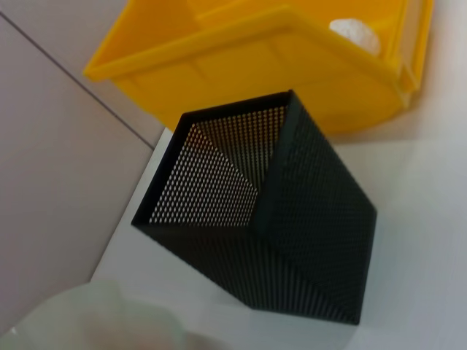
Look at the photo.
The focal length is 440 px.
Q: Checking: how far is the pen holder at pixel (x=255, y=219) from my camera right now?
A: Somewhere near 16.9cm.
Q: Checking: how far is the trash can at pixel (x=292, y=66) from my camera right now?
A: Somewhere near 26.4cm.
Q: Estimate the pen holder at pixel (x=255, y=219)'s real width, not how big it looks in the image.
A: That'd be about 13.0cm.
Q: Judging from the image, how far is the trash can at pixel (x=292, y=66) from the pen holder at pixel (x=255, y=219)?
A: Around 12.9cm, point to point.
